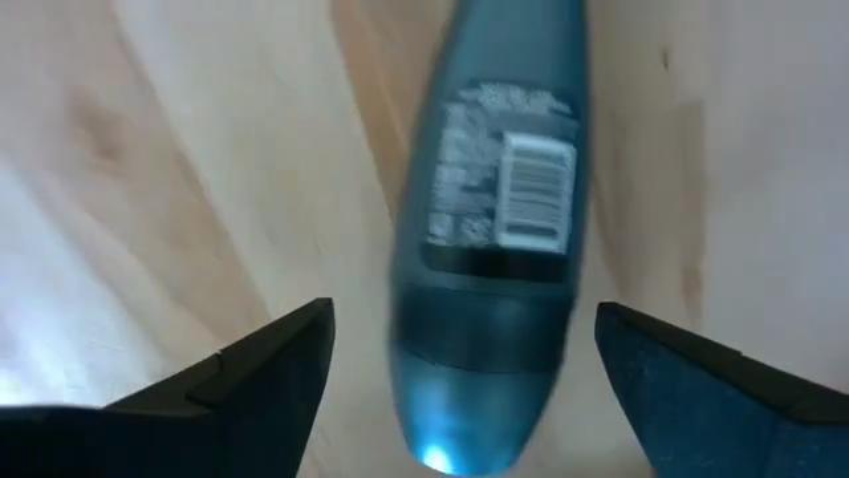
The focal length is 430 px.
How far left or right of the fingertips is the grey-blue mini bottle at pixel (494,227)?
right 0.4 cm
What is the up/down distance the TCP must travel in the tool frame to align with the grey-blue mini bottle at pixel (494,227)?
A. up 2.7 cm
B. down 2.7 cm
A. up 2.7 cm
